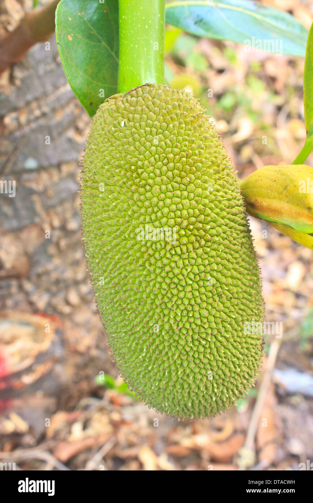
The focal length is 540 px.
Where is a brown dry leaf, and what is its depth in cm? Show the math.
Pixel: (267, 429)
Endpoints: (267, 464), (271, 383)
Apparent size = √((271 - 267)² + (464 - 383)²) = 81 px
Actual size ≈ 14.9 cm
Depth = focal length × actual size / apparent size = 540 × 14.9 / 81 = 99.3 cm
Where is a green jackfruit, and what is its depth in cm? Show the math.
Pixel: (171, 252)
Endpoints: (138, 89), (204, 416)
Apparent size = √((204 - 138)² + (416 - 89)²) = 334 px
Actual size ≈ 31.5 cm
Depth = focal length × actual size / apparent size = 540 × 31.5 / 334 = 50.9 cm
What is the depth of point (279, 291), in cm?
125.3
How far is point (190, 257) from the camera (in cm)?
50.3
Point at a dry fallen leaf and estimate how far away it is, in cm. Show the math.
Pixel: (225, 448)
Endpoints: (210, 456), (244, 439)
Apparent size = √((244 - 210)² + (456 - 439)²) = 38 px
Actual size ≈ 6.6 cm
Depth = focal length × actual size / apparent size = 540 × 6.6 / 38 = 93.8 cm
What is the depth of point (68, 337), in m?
0.887
